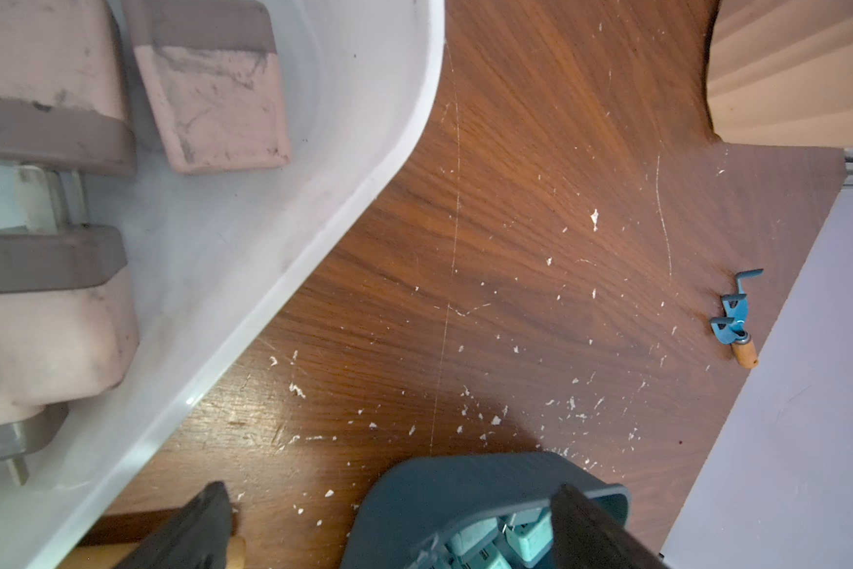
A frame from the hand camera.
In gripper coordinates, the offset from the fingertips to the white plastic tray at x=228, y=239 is 6.5cm to the left, 4.6cm up and 6.9cm forward.
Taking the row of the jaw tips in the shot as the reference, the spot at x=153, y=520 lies below it.
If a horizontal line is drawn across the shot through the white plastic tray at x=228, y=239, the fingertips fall below it.
